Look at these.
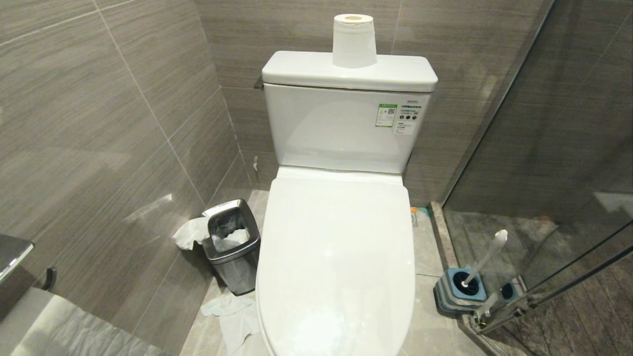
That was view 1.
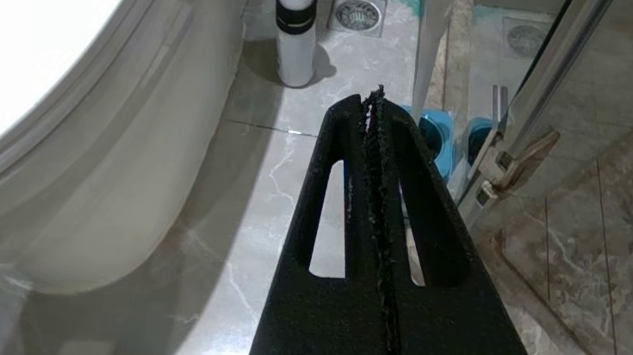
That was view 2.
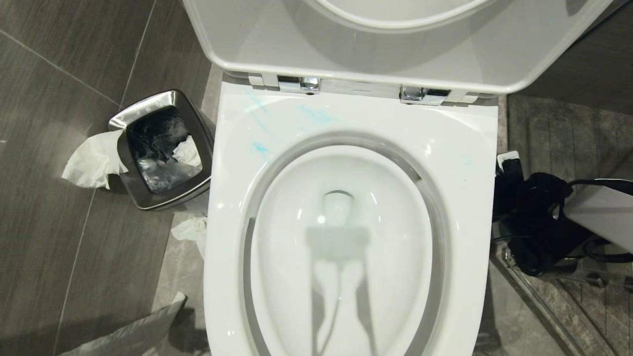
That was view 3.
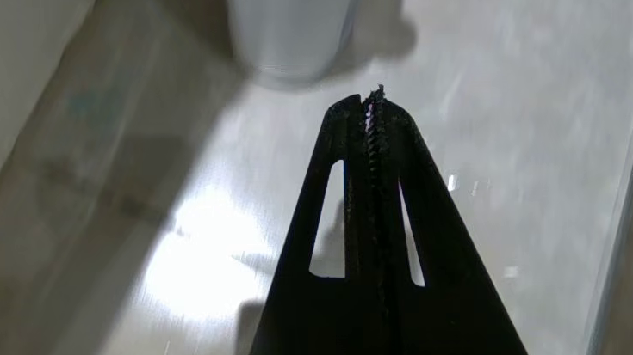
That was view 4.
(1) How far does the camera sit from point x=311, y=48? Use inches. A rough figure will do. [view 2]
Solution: 33 in
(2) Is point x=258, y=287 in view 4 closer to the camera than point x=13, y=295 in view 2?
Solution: yes
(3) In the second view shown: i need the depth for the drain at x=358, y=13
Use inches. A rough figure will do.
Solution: 38 in
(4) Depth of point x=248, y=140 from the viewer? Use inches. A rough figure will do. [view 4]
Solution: 12 in
